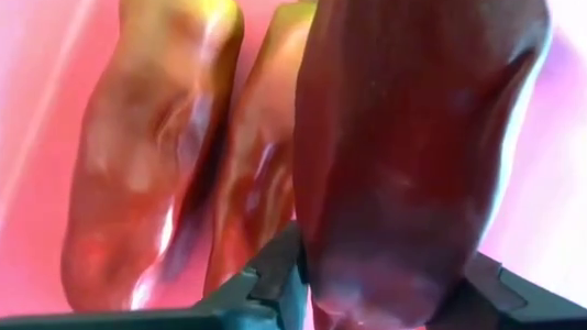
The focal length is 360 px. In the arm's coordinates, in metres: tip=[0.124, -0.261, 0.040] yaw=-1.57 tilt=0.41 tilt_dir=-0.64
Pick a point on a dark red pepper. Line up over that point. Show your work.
Dark red pepper: at (406, 149)
Spot straight below the gripper: (358, 242)
Error right in the image: about -0.007 m (measured in the arm's xy plane; from this camera angle, the point appears right of the landing spot)
Error up in the image: about 0.025 m
Image right, in the arm's axes = (cos(yaw), sin(yaw)) = (cos(-1.57), sin(-1.57)) = (0.001, -1.000)
Image up, in the arm's axes = (-sin(yaw), cos(yaw)) = (1.000, 0.001)
Move = error right * image right + error up * image up = -0.007 * (0.001, -1.000) + 0.025 * (1.000, 0.001) = (0.025, 0.007) m
Target = tip + move = (0.124, -0.261) + (0.025, 0.007) = (0.149, -0.254) m
Length of the move = sqrt(0.025^2 + 0.007^2) = 0.026 m
Lined up before the move (within 0.02 m)? 0.026 >= 0.02, so no
